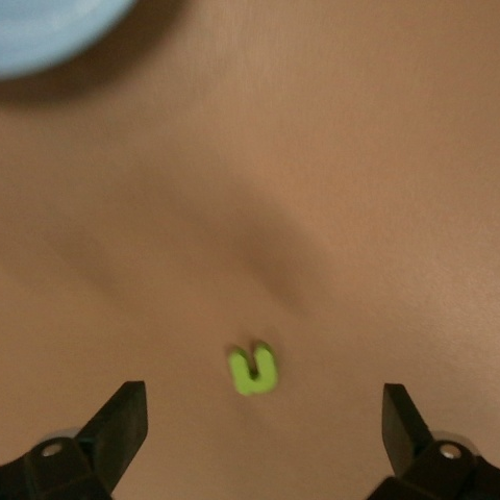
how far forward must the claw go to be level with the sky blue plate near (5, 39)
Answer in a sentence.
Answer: Along the tool axis, the sky blue plate near (5, 39) sits beyond the tool tip by 37 mm.
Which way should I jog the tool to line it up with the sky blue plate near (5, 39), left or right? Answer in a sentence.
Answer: To bring the tool in line with the sky blue plate near (5, 39), nudge it left.
